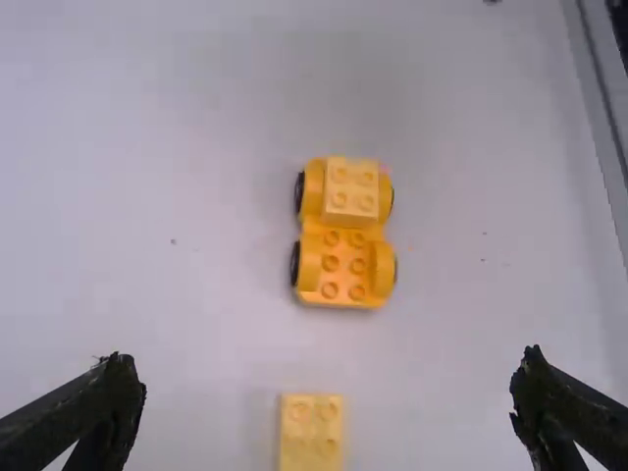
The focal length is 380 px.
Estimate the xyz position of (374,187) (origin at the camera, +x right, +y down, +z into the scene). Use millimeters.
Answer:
(31, -31, 229)

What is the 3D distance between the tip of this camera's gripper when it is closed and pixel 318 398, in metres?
0.113

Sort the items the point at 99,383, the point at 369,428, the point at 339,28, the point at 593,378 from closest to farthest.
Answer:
the point at 99,383 < the point at 369,428 < the point at 593,378 < the point at 339,28

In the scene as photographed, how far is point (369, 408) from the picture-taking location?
0.219 meters

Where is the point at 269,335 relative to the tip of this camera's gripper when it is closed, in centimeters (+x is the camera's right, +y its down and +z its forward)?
(-3.1, 2.1, 12.9)

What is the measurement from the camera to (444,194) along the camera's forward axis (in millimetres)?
282

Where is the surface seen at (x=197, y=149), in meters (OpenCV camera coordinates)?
(-0.085, -0.061, 0.259)

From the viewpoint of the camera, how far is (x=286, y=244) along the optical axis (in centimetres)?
24.6

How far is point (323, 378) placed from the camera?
22.0 centimetres

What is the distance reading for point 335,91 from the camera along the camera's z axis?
0.982ft

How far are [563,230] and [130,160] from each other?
315mm

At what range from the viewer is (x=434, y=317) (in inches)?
9.67

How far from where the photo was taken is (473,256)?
0.267 m

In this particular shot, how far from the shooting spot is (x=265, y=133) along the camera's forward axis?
0.897 ft

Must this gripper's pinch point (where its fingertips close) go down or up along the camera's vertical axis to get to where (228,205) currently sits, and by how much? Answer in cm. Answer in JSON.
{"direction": "up", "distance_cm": 5.6}

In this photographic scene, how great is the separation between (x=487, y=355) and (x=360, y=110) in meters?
0.197

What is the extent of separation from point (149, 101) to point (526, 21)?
361mm

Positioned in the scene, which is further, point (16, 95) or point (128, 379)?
point (16, 95)

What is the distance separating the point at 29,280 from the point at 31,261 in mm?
11

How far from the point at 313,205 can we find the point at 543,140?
21.9 cm

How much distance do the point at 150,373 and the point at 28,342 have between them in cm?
6.5

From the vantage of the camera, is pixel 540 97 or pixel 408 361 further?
pixel 540 97

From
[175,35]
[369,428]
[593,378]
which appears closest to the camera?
[369,428]

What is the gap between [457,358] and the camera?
23.8 centimetres

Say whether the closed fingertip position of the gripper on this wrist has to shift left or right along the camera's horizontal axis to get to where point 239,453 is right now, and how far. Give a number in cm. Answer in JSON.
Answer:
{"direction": "left", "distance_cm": 4.4}

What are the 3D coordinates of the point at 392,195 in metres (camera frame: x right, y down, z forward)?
(0.044, -0.027, 0.241)
